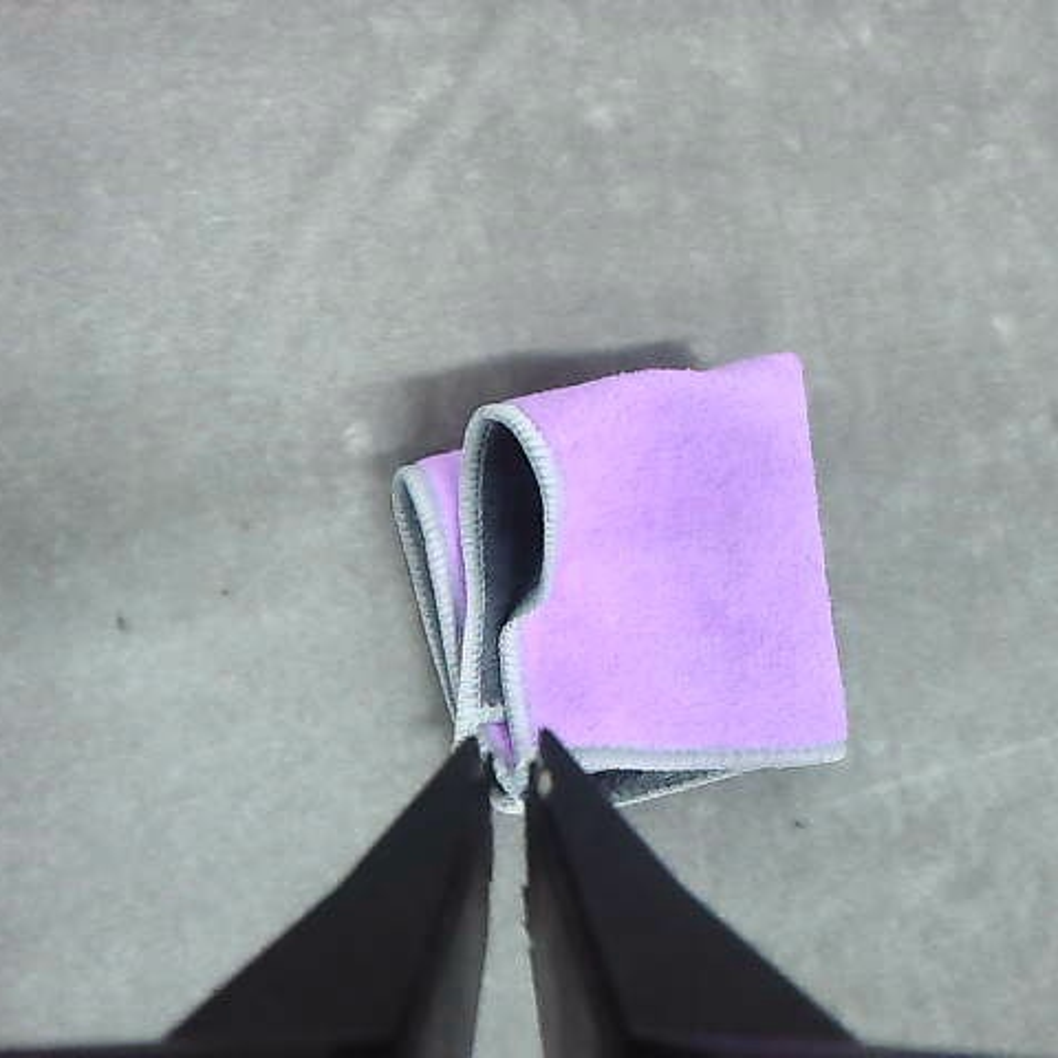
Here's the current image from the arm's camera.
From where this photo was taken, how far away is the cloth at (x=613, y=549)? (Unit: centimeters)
30.6 centimeters
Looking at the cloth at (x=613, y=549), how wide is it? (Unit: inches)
5.2 inches
